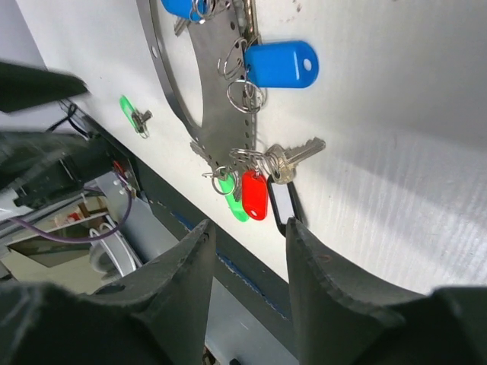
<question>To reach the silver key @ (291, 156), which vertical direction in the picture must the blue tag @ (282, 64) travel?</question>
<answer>Down.</answer>
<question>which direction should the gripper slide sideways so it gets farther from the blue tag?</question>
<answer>Left.</answer>
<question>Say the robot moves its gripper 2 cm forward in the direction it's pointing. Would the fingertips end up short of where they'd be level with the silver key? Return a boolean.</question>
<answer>True</answer>
